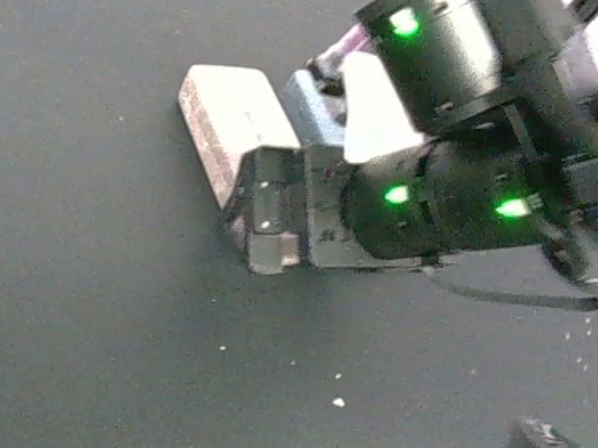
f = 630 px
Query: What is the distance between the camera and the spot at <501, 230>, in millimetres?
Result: 268
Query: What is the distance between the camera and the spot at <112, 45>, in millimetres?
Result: 481
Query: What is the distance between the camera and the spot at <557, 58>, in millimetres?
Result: 231
